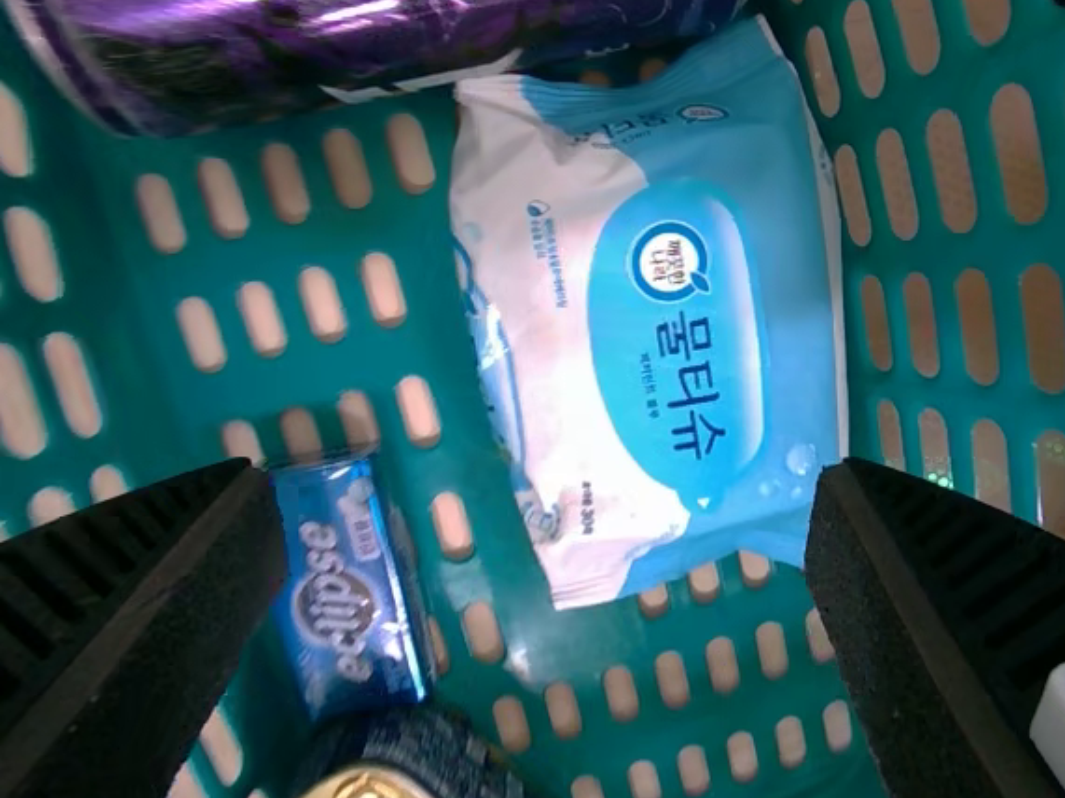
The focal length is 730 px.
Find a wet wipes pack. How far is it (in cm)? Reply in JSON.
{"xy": [648, 230], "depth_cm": 18.1}
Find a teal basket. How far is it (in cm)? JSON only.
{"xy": [237, 291], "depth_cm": 20.7}
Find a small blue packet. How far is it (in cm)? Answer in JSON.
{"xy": [349, 612], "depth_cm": 20.5}
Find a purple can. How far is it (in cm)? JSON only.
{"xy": [155, 55], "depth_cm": 15.4}
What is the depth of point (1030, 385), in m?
0.147
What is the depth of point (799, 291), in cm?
18.6
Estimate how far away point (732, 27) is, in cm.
19.0
